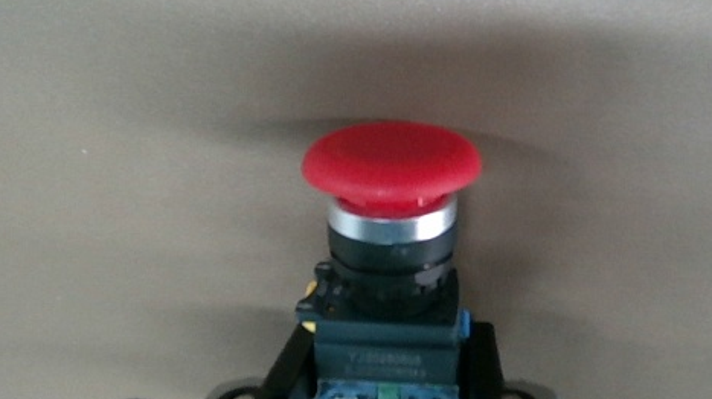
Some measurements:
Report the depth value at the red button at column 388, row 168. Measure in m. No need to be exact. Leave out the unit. 0.12
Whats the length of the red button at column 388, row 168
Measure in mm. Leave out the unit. 37
